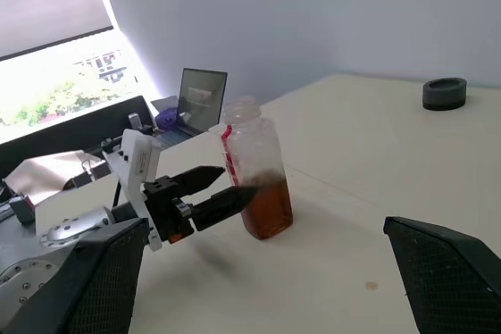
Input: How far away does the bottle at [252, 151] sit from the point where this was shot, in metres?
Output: 0.368 m.
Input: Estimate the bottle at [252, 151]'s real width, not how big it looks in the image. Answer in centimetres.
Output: Somewhere near 5.9 cm.
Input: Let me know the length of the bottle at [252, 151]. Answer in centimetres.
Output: 15.9 cm.
